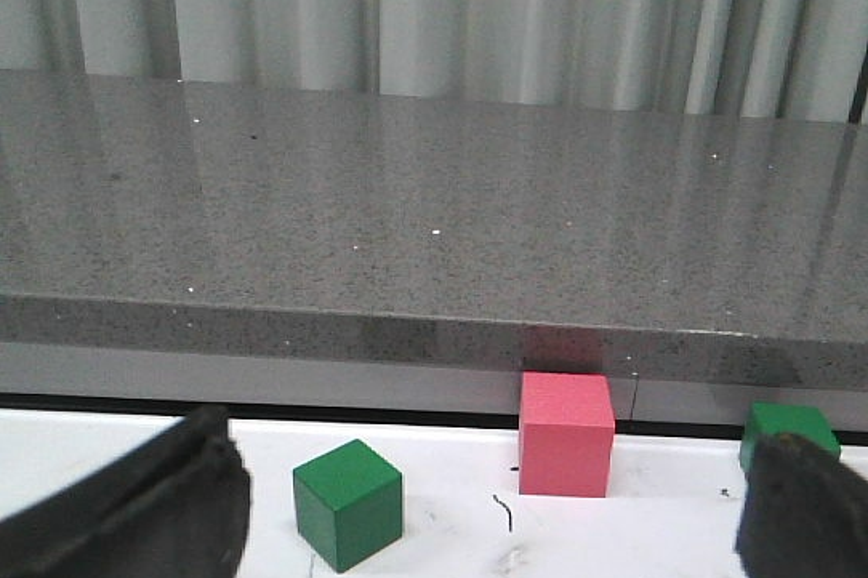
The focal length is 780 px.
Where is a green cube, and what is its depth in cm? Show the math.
Location: (346, 501)
Endpoints: (300, 531), (401, 472)
Apparent size = √((401 - 300)² + (531 - 472)²) = 117 px
True size ≈ 7.2 cm
Distance from the camera = focal length · true size / apparent size = 780 · 7.2 / 117 = 48.0 cm
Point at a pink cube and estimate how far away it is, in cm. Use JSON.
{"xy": [564, 431], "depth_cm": 50.7}
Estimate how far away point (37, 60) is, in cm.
112.0
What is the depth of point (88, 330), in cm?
55.7
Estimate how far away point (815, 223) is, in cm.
75.4
